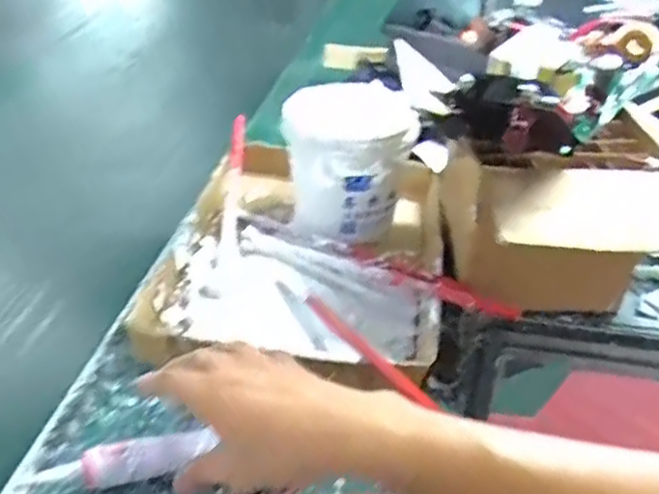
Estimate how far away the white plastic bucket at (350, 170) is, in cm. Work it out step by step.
Endpoints: (350, 82), (350, 242)
Physical size ≈ 15.7 cm
Size in the image = 242 - 82 = 160 px
Focal length ≈ 670 px
Distance from the camera = focal length * physical size / size in the image = 670 * 15.7 / 160 = 65.7 cm
